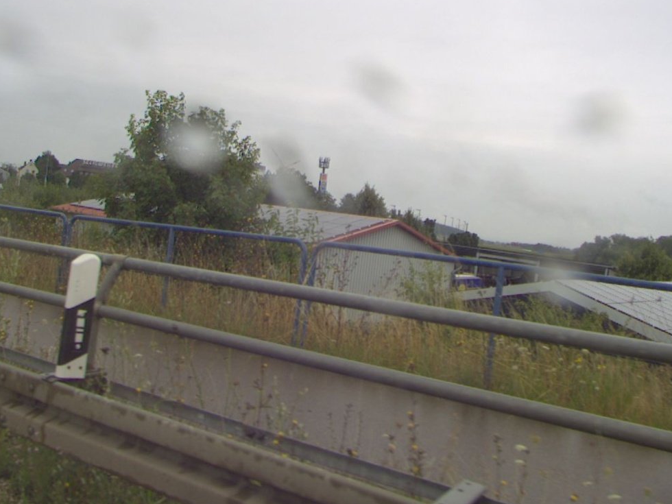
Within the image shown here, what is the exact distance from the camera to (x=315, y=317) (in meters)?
7.42

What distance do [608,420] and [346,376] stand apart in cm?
230

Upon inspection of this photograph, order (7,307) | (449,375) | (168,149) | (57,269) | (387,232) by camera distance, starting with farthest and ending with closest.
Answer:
(387,232)
(168,149)
(57,269)
(449,375)
(7,307)

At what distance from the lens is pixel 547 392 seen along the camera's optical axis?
577 cm

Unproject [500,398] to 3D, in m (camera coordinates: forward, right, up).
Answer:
(5.85, 1.40, -1.20)

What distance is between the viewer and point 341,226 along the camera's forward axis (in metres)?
30.4

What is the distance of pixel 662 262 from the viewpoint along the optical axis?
5677 centimetres

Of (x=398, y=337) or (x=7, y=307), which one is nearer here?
(x=7, y=307)

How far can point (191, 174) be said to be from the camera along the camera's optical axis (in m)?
17.0

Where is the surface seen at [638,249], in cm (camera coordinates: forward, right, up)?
(5797, 2527, 17)

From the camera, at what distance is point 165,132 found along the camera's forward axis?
57.0ft

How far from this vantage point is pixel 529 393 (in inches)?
228

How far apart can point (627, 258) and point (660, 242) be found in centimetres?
296

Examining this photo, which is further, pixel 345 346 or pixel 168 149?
pixel 168 149

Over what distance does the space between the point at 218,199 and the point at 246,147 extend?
3.19 meters

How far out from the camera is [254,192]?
17703mm

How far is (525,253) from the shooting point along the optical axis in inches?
2558

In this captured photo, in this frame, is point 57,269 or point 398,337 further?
point 57,269

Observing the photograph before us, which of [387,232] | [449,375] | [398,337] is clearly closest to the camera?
[449,375]

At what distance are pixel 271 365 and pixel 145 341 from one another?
75.1 inches

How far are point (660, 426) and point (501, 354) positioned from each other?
1307 mm

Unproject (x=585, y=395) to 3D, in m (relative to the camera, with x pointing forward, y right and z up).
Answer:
(5.64, 2.04, -1.13)

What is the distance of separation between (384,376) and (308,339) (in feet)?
3.12
